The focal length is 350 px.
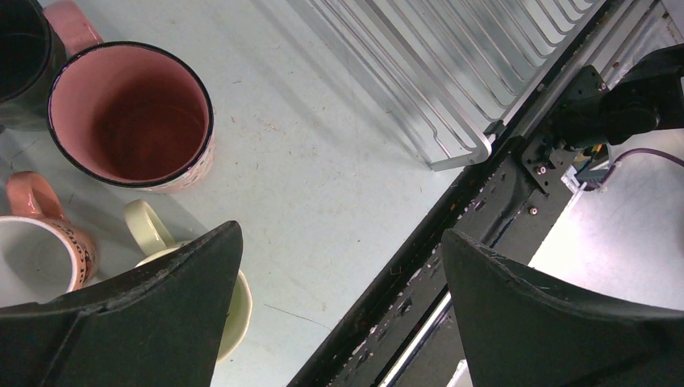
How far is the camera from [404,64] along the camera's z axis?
0.397 meters

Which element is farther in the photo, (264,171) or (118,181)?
(264,171)

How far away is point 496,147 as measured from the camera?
1.481 ft

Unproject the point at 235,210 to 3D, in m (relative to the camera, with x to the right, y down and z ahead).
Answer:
(-0.103, 0.014, 0.330)

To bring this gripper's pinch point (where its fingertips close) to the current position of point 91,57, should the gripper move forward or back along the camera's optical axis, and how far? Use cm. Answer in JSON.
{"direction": "forward", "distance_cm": 4.9}

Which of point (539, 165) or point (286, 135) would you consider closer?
point (286, 135)

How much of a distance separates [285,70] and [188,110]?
106 mm

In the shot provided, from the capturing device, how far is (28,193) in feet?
0.726

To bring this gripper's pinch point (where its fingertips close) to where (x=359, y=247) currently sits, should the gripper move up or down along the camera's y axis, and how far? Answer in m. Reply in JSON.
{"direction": "down", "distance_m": 0.038}

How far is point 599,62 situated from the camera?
0.507m

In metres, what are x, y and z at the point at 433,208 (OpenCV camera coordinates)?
(0.106, 0.016, 0.408)

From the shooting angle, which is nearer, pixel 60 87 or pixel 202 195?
pixel 60 87

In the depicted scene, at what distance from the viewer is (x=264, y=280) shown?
33.7cm

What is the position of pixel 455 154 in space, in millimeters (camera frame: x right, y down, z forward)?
(134, -49, 416)

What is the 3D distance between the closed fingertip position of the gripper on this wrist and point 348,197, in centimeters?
22.1

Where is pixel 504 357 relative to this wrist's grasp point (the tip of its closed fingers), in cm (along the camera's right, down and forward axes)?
(4.4, 2.5, -5.9)

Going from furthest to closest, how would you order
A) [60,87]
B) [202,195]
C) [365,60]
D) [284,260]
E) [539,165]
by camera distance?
1. [539,165]
2. [365,60]
3. [284,260]
4. [202,195]
5. [60,87]

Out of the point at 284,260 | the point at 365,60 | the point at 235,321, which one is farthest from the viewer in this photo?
the point at 365,60

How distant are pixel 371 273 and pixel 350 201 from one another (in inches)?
3.22

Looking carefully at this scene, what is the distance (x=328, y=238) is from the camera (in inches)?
14.18

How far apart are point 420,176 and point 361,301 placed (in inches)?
6.14

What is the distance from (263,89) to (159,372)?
0.985ft

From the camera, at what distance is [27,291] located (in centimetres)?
25.7

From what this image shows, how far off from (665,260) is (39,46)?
826 millimetres

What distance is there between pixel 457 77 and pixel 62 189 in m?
0.421

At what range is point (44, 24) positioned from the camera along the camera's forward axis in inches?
8.33

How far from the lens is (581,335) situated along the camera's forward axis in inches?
2.42
